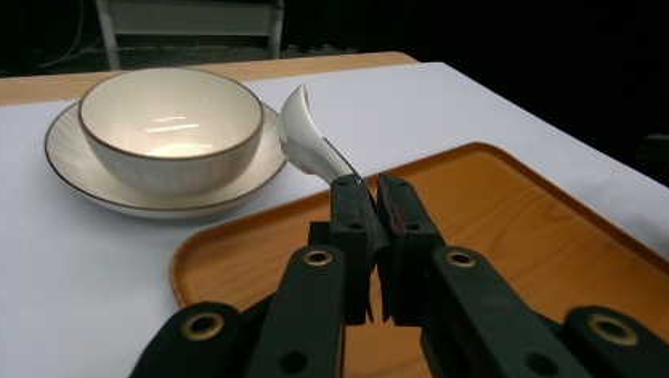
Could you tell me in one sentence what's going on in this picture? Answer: A black gripper holds a white spoon over a brown wooden tray, with a cream bowl sitting on a plate nearby.
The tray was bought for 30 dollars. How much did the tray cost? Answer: 30 dollars
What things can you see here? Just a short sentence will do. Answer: I can see a bowl, a plate, a spoon, a wooden tray and a black gripper on a table.
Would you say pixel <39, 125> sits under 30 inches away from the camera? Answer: Yes.
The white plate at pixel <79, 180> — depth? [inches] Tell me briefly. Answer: 9.5 inches from the camera.
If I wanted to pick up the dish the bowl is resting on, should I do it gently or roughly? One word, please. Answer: Gently
